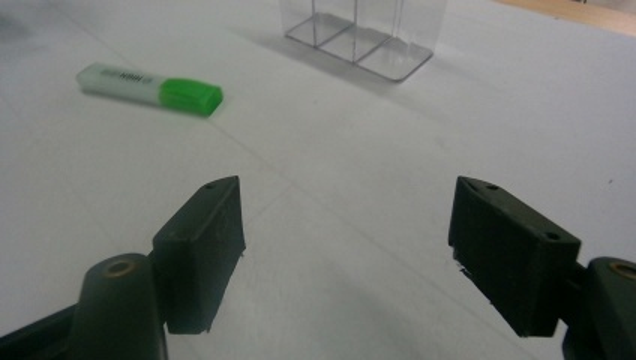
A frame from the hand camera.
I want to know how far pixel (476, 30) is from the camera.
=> Approx. 11.6 inches.
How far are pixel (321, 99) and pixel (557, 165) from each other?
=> Approx. 6.2 inches.
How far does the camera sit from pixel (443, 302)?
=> Approx. 5.9 inches.
